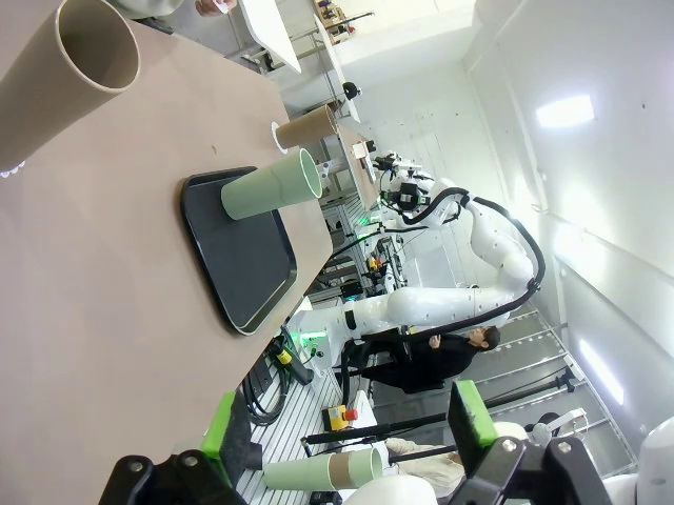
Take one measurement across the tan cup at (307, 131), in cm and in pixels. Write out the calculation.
True size ≈ 7.6 cm
Edge pixels: (300, 116), (312, 141)
Size in the image = √((312 − 300)² + (141 − 116)²) = 28 px
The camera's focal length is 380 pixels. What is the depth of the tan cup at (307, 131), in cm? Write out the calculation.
Depth = focal length × true size ÷ size in the image = 380 × 7.6 ÷ 28 = 103.1 cm
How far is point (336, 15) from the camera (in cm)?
390.8
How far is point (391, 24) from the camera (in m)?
3.862
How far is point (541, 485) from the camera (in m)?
0.073
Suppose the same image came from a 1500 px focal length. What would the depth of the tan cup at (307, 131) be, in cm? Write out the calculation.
Depth = focal length × true size ÷ size in the image = 1500 × 7.6 ÷ 28 = 407.1 cm
